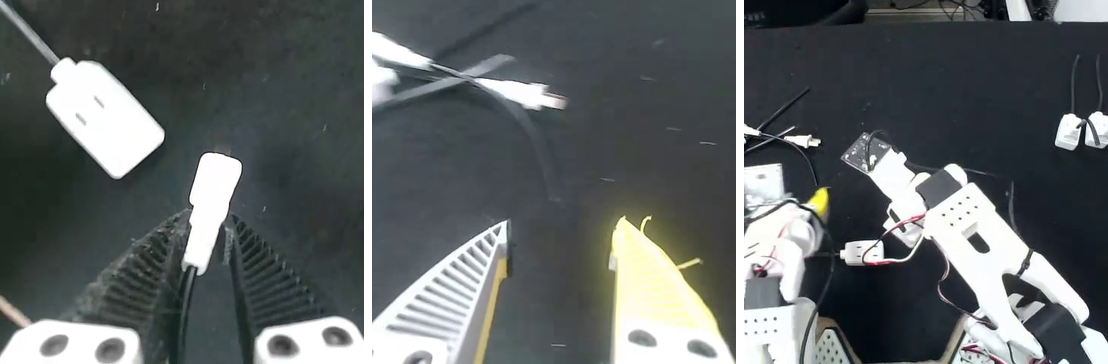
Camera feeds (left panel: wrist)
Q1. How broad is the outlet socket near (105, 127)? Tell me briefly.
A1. The span of the outlet socket near (105, 127) from edge to edge is 3.3 cm.

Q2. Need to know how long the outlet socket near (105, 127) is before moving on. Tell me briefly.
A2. End to end, the outlet socket near (105, 127) spans about 5.7 cm.

